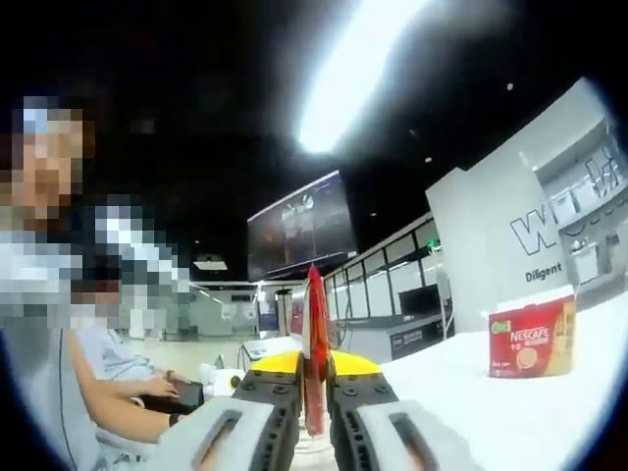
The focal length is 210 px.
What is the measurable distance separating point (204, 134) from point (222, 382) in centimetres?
227.2

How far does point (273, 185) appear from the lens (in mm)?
2618

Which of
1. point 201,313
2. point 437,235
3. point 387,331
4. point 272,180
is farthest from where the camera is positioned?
point 201,313

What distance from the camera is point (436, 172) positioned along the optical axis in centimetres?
239.6

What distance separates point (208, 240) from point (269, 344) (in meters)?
3.644

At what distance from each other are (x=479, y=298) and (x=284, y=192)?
115.06 inches

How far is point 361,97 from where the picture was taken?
144.8 centimetres

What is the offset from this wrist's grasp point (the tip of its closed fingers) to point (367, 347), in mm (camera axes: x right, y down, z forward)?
(643, 1114, 2230)

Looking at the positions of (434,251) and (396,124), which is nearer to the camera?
(396,124)

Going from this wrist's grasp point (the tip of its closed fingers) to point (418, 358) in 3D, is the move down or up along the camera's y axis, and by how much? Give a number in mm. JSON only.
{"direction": "down", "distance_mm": 367}

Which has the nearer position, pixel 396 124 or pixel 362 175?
pixel 396 124

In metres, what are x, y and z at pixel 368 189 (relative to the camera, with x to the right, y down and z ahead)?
(0.772, -0.935, 2.839)

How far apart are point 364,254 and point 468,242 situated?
327.7 centimetres

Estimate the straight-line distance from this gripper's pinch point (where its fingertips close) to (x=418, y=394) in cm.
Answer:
44.9

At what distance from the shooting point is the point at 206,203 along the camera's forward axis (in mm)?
2739

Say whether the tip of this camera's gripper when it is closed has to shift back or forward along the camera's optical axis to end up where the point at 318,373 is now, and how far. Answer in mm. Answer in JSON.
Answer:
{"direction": "back", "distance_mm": 32}

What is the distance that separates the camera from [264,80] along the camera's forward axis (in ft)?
4.121

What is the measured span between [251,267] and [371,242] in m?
3.942

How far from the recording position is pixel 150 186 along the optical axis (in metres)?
2.124

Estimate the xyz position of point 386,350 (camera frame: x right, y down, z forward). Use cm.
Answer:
(79.1, 107.5, 204.5)

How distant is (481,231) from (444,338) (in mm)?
1390

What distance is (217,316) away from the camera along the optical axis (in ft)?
15.318

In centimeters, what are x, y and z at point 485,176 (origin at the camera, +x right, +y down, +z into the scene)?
(218.0, -100.5, 185.1)

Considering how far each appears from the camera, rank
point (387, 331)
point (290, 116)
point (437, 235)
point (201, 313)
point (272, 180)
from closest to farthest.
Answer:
1. point (290, 116)
2. point (387, 331)
3. point (272, 180)
4. point (437, 235)
5. point (201, 313)

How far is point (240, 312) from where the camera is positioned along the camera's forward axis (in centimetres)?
483.7

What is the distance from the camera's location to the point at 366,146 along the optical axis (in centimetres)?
207.1
